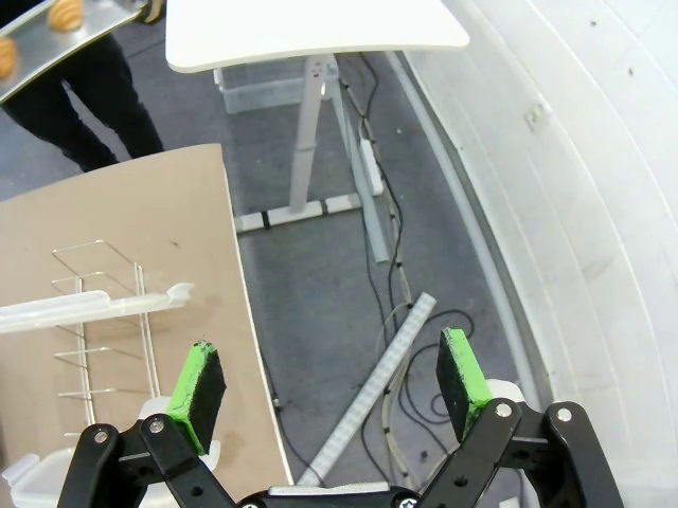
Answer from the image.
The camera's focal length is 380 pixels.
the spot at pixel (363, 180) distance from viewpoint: 1.52 m
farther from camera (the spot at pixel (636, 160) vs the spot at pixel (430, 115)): the spot at pixel (430, 115)
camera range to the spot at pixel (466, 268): 1.46 m
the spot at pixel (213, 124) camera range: 1.54 m
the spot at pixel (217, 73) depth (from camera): 1.51 m
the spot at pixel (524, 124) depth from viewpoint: 1.15 m
